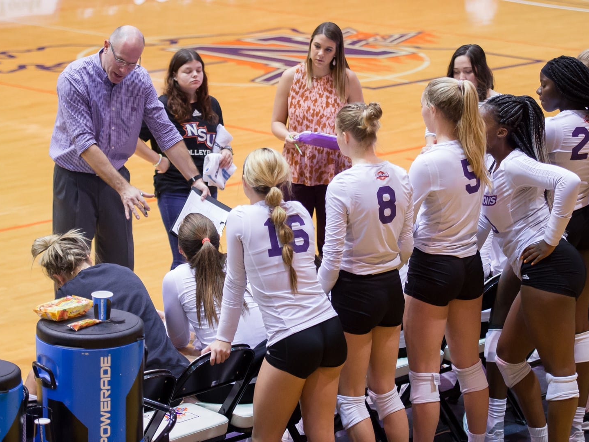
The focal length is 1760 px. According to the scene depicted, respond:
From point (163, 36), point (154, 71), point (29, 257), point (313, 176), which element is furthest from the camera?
point (163, 36)

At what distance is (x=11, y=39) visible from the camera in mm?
32179

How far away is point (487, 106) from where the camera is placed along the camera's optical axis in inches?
308

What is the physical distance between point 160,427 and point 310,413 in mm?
609

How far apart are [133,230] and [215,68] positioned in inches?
501

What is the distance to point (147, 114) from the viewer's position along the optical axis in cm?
996

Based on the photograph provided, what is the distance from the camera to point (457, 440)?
850cm

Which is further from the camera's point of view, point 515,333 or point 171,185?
point 171,185

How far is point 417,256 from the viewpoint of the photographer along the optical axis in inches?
306

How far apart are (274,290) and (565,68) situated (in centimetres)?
201

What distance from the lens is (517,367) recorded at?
26.4 feet

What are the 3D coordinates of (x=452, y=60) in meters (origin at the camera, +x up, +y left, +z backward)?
(0.96, -0.95, -10.56)

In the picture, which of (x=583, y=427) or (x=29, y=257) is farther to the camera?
(x=29, y=257)

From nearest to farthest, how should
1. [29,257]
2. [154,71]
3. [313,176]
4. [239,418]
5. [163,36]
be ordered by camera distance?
[239,418] → [313,176] → [29,257] → [154,71] → [163,36]

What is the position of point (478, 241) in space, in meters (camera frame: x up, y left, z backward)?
(-0.09, -0.85, -8.15)

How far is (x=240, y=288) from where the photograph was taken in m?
6.95

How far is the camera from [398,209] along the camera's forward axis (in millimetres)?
7151

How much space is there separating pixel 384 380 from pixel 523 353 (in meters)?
0.85

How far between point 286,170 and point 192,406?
1180mm

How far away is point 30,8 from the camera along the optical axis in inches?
1557

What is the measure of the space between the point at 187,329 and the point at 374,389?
109 cm

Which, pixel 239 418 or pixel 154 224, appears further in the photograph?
pixel 154 224

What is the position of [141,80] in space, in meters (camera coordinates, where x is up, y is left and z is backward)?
(0.77, 0.84, -9.69)
